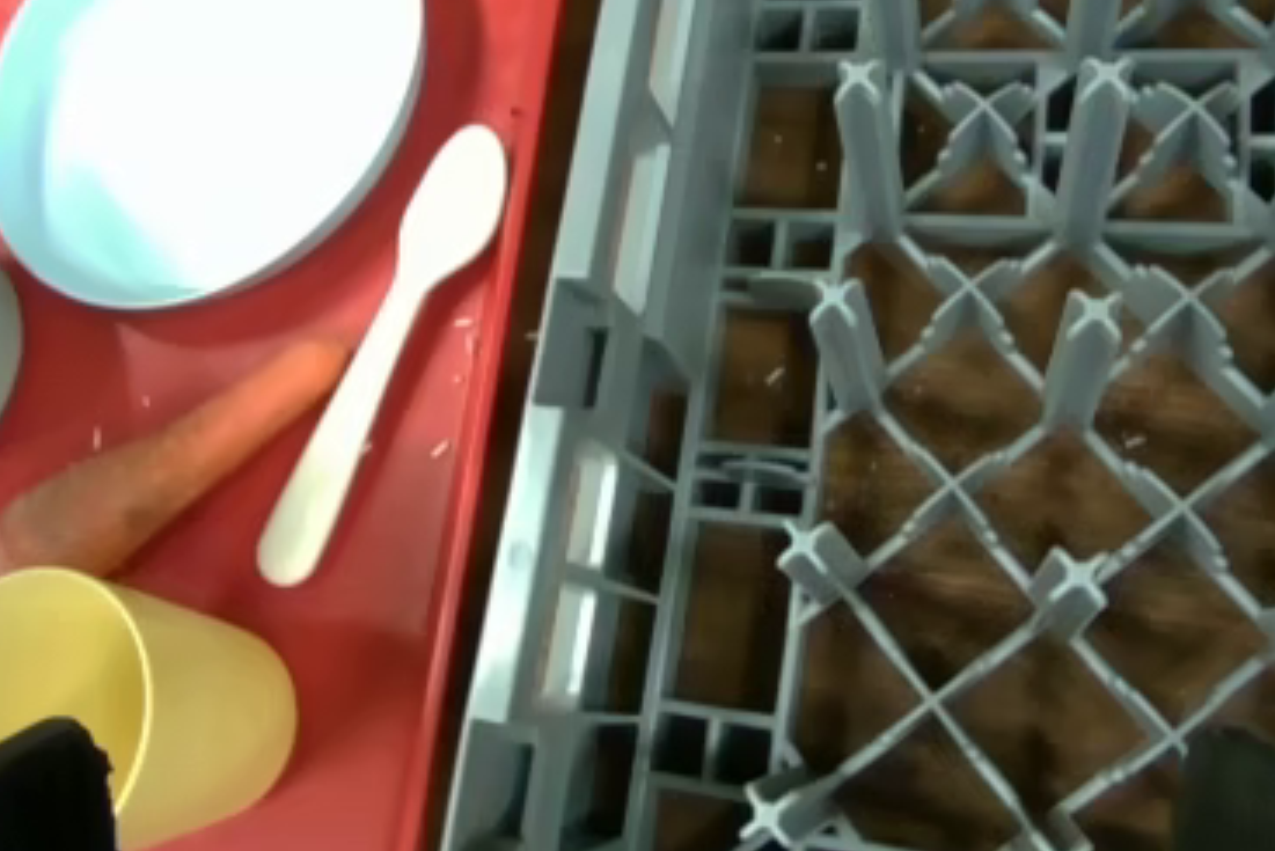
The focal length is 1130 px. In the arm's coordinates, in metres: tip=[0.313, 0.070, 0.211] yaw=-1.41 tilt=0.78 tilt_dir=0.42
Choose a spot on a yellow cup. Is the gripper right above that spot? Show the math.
Yellow cup: pixel (60, 644)
Going straight down, the gripper lands at: (846, 748)
Error right in the image ≈ -0.204 m
Error up in the image ≈ 0.025 m
Image right, in the arm's axes = (cos(yaw), sin(yaw)) = (cos(-1.41), sin(-1.41)) = (0.160, -0.987)
Image up, in the arm's axes = (-sin(yaw), cos(yaw)) = (0.987, 0.160)
Move = error right · image right + error up · image up = -0.204 · (0.160, -0.987) + 0.025 · (0.987, 0.160) = (-0.008, 0.205) m
Target = tip + move = (0.313, 0.070) + (-0.008, 0.205) = (0.305, 0.275) m
Distance to move = √((-0.008)² + 0.205²) = 0.205 m
Lined up (within 0.02 m)? 0.205 ≥ 0.02, so no
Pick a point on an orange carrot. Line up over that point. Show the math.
Orange carrot: pixel (105, 505)
Going straight down, the gripper lands at: (846, 748)
Error right in the image ≈ -0.222 m
Error up in the image ≈ 0.069 m
Image right, in the arm's axes = (cos(yaw), sin(yaw)) = (cos(-1.41), sin(-1.41)) = (0.160, -0.987)
Image up, in the arm's axes = (-sin(yaw), cos(yaw)) = (0.987, 0.160)
Move = error right · image right + error up · image up = -0.222 · (0.160, -0.987) + 0.069 · (0.987, 0.160) = (0.033, 0.230) m
Target = tip + move = (0.313, 0.070) + (0.033, 0.230) = (0.346, 0.300) m
Distance to move = √(0.033² + 0.230²) = 0.232 m
Lined up before moving (within 0.02 m)? 0.232 ≥ 0.02, so no
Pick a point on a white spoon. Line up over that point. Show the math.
White spoon: pixel (453, 213)
Going straight down, the gripper lands at: (846, 748)
Error right in the image ≈ -0.117 m
Error up in the image ≈ 0.164 m
Image right, in the arm's axes = (cos(yaw), sin(yaw)) = (cos(-1.41), sin(-1.41)) = (0.160, -0.987)
Image up, in the arm's axes = (-sin(yaw), cos(yaw)) = (0.987, 0.160)
Move = error right · image right + error up · image up = -0.117 · (0.160, -0.987) + 0.164 · (0.987, 0.160) = (0.143, 0.142) m
Target = tip + move = (0.313, 0.070) + (0.143, 0.142) = (0.456, 0.212) m
Distance to move = √(0.143² + 0.142²) = 0.202 m
Lined up before moving (within 0.02 m)? 0.202 ≥ 0.02, so no
